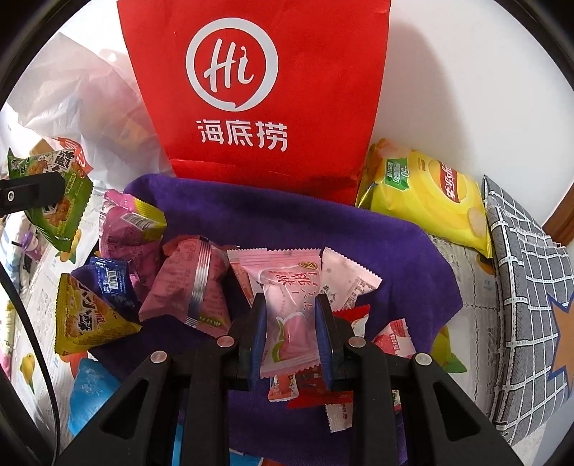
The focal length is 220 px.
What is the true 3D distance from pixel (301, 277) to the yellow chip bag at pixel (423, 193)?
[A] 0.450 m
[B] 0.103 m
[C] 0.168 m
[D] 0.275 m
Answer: C
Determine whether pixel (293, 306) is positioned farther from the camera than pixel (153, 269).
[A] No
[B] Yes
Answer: A
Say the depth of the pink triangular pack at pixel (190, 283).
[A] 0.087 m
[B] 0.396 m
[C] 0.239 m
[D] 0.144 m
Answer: D
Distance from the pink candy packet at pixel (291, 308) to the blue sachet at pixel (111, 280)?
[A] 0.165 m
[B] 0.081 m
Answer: A
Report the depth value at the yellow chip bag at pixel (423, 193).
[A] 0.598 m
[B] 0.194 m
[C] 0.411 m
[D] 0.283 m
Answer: B
